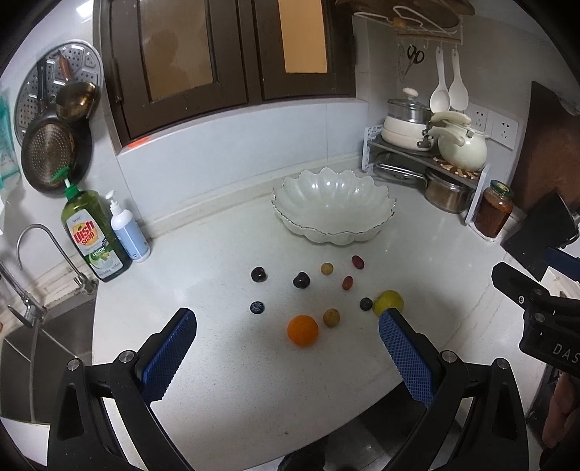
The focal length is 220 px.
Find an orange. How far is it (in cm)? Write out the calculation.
Pixel: (303, 328)
Edges: (288, 323), (317, 337)
Size in pixels = sqrt((317 - 288)^2 + (337 - 323)^2) = 32 px
Actual size: about 4.5 cm
Distance from the camera = focal length * actual size / size in pixels = 220 * 4.5 / 32 = 30.9 cm
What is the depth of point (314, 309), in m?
0.35
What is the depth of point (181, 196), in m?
0.53
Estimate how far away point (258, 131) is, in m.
0.53
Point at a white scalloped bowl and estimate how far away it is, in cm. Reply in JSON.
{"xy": [343, 208], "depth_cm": 54.5}
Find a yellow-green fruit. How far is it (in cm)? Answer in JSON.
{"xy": [389, 300], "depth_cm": 30.2}
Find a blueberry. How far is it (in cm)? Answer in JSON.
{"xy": [256, 308], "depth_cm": 34.6}
